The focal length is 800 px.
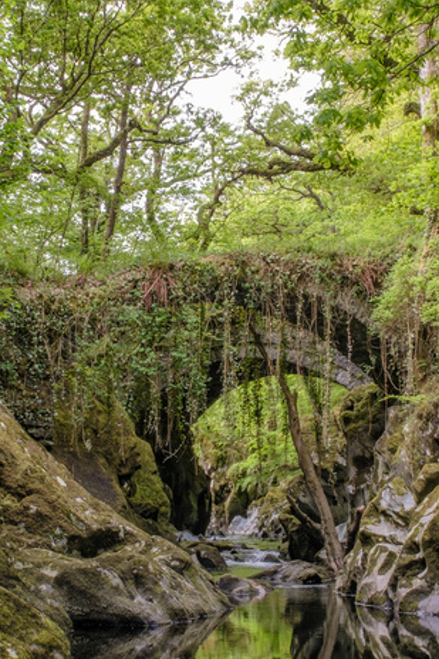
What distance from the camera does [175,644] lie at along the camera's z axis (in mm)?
9532

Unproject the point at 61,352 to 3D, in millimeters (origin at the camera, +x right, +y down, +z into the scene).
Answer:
(-3182, 459, 15958)

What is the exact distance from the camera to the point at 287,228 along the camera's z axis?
53.0ft

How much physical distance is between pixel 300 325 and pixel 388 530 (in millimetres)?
4444

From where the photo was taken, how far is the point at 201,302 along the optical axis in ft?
53.7

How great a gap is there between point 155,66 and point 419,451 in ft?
30.4

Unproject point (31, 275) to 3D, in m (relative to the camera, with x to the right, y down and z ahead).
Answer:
(-3.80, -1.09, 16.04)

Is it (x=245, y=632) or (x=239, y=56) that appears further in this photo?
(x=239, y=56)

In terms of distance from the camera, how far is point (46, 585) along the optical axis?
9.88 m

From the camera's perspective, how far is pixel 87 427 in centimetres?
1643

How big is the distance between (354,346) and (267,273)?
3093 mm

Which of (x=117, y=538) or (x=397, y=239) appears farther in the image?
(x=397, y=239)

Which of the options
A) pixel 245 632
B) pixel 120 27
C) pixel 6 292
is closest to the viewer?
pixel 6 292

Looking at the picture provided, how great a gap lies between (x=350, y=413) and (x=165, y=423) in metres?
4.74

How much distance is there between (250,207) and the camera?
1618cm

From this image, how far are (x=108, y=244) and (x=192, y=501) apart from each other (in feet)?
41.1

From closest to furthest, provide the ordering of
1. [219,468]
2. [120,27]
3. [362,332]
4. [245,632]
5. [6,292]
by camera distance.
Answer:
[6,292]
[245,632]
[120,27]
[362,332]
[219,468]

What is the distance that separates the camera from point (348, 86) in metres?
6.83

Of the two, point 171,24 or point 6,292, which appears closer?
point 6,292

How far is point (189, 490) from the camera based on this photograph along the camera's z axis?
86.5 feet

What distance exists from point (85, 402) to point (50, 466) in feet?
9.87

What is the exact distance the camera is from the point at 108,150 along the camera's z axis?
53.2ft

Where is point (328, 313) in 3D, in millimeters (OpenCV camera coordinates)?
(2250, -321, 16655)
